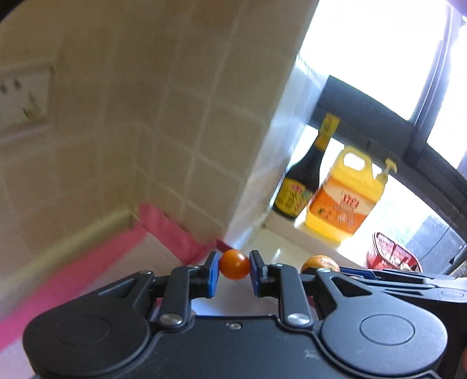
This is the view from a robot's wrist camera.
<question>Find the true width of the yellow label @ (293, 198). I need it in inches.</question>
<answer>Around 2.8 in.</answer>
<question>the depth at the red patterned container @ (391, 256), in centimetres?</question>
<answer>Around 43.6 cm.</answer>
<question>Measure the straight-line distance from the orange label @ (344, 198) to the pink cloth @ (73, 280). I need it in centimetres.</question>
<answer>Around 54.0 cm.</answer>
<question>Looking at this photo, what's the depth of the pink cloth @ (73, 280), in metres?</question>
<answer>Around 0.233 m.</answer>
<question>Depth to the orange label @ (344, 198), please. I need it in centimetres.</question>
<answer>Around 44.5 cm.</answer>
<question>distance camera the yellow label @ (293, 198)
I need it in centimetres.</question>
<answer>Around 48.8 cm.</answer>
